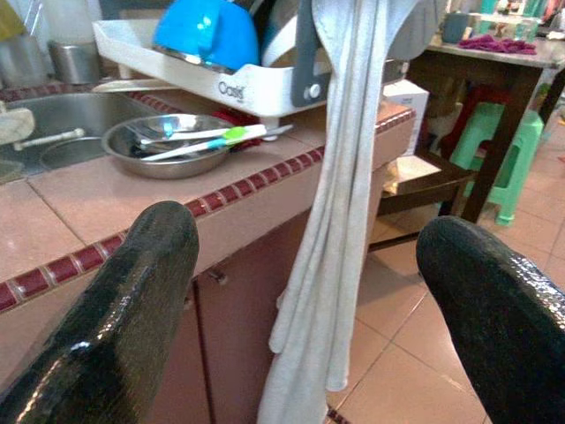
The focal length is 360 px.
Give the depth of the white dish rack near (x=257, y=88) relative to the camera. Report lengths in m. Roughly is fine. 0.39
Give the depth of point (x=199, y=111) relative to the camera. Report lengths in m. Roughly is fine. 0.53
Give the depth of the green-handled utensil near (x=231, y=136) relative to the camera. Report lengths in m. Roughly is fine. 0.37
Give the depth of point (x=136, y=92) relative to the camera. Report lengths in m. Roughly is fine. 0.61
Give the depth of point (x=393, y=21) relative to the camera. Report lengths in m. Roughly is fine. 0.39
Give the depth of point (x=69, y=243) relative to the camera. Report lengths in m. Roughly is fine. 0.28
